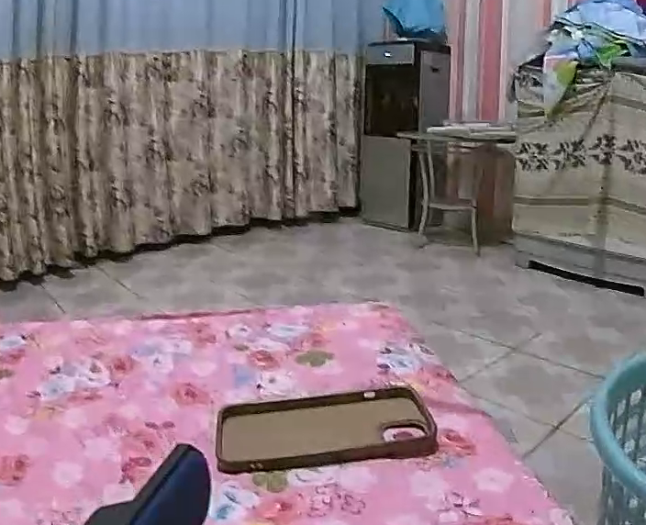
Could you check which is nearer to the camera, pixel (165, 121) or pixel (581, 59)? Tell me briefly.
Comparing pixel (165, 121) with pixel (581, 59), the nearer to the camera is pixel (581, 59).

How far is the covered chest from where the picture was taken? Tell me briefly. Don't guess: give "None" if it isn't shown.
In this image, the depth of the covered chest is roughly 1.93m.

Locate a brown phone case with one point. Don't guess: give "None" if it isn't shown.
(326, 429)

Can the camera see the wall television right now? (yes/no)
no

